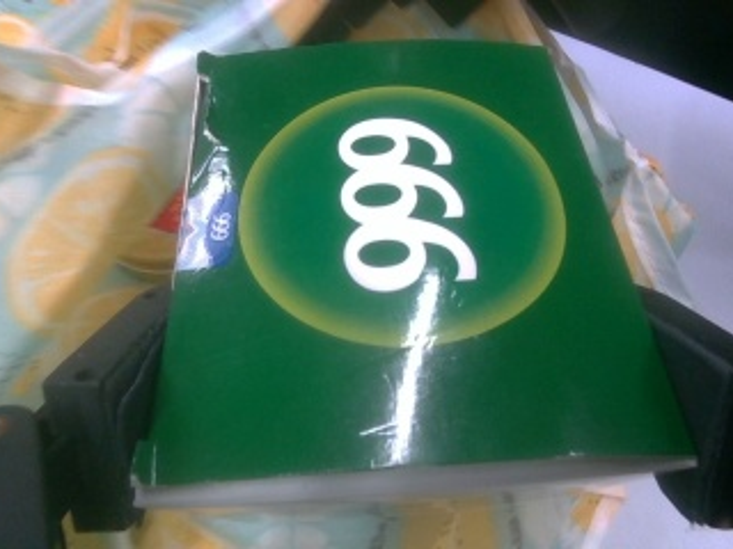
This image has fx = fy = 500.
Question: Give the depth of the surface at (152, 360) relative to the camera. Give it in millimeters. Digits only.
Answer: 67

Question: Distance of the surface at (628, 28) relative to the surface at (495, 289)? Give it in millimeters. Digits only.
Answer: 402

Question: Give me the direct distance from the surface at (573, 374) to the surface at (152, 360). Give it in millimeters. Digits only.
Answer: 57

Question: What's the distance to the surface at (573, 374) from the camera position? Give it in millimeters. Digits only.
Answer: 67

